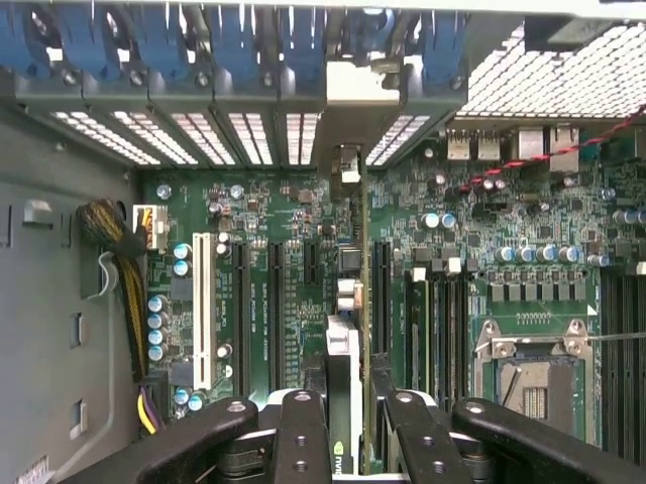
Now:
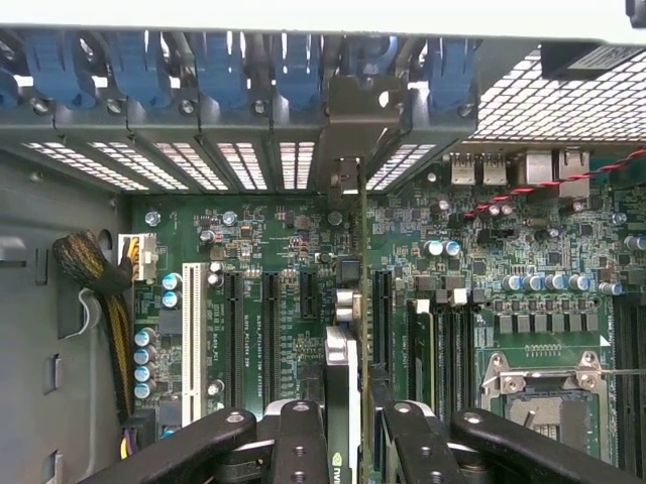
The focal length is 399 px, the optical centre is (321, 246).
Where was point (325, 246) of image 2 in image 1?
[327, 219]
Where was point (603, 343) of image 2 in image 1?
[590, 312]
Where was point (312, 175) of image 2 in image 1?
[315, 151]
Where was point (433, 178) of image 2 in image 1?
[430, 154]
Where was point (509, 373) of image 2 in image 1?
[500, 339]
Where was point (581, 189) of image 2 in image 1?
[570, 162]
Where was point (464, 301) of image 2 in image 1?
[459, 271]
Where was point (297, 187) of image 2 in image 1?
[301, 162]
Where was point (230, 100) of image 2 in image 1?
[242, 72]
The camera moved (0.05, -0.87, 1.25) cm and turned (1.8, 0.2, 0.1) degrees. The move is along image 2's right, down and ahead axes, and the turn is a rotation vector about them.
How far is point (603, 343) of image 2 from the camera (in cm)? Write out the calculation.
In image 1: (590, 312)
Lens distortion: small
Corrected for the turn = (590, 312) rotated by (-1.8, -0.2, -0.1) degrees = (590, 324)
Disparity in y = 324 - 343 = -19 px
Pixels from centre = 324 - 246 = 78 px
Depth = (focal length * move down - pixels from centre * move ahead) / disparity = (399 * (-0.87) - 78 * 1.25) / (-19) = (-347.13 - 97.5) / (-19) = -444.63 / (-19) = 23.4 cm
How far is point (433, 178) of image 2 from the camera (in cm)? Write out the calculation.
In image 1: (430, 154)
Lens distortion: small
Corrected for the turn = (430, 154) rotated by (-1.8, -0.2, -0.1) degrees = (428, 167)
Disparity in y = 167 - 178 = -11 px
Pixels from centre = 167 - 246 = -79 px
Depth = (focal length * move down - pixels from centre * move ahead) / disparity = (399 * (-0.87) - (-79) * 1.25) / (-11) = (-347.13 - (-98.75)) / (-11) = -248.38 / (-11) = 22.6 cm
